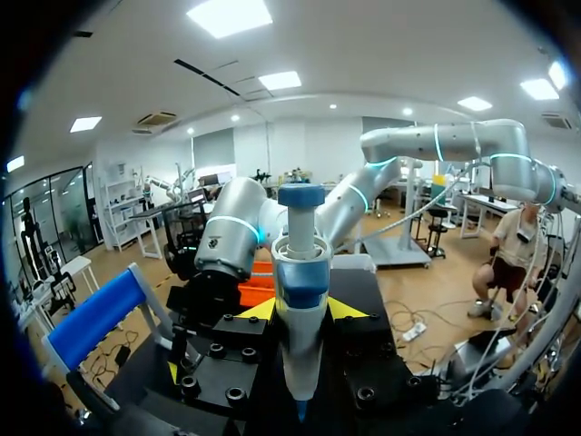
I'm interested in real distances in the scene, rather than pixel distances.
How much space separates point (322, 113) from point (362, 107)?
1.123 m

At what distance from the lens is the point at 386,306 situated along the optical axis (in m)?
1.476

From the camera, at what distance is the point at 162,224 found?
4.296 meters

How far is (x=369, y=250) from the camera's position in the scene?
235.7 cm

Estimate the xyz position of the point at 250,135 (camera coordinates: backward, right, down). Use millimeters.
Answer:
(-5079, -1440, -2667)

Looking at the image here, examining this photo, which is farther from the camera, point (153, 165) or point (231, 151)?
point (231, 151)

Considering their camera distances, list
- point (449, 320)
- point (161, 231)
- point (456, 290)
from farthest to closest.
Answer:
point (161, 231)
point (456, 290)
point (449, 320)

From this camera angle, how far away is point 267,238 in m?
0.307

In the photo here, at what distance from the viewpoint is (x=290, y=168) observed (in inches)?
201.83

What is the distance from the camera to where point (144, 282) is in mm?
286

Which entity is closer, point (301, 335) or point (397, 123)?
point (301, 335)

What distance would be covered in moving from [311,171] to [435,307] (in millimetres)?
4477

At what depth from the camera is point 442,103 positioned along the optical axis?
2.560 meters

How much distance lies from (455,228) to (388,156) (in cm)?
399.9

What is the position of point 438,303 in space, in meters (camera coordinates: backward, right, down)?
(-1.353, 1.310, 0.723)

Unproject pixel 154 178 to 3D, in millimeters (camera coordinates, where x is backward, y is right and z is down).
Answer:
(-2103, -2044, -684)

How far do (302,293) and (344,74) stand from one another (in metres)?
3.318

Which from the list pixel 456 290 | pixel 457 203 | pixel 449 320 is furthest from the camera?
pixel 457 203

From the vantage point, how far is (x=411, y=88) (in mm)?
2361

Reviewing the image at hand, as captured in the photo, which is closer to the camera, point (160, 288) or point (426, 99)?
point (160, 288)

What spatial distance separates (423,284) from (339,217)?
6.105 ft

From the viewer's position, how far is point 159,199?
4161mm

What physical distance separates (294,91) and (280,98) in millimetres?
340
